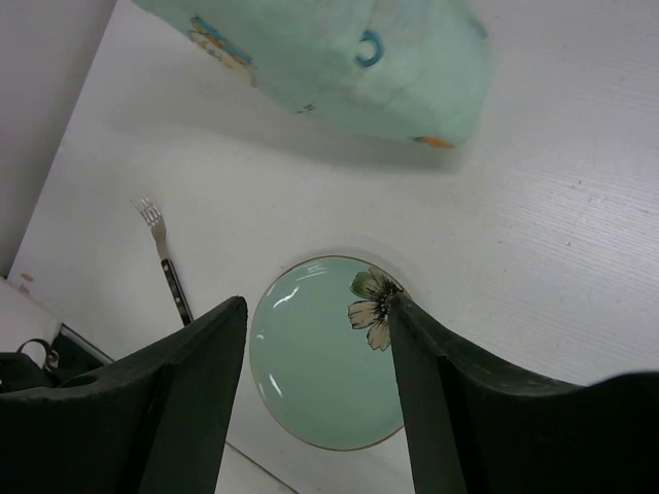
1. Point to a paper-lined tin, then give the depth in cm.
I can't answer that: there isn't a paper-lined tin in the photo.
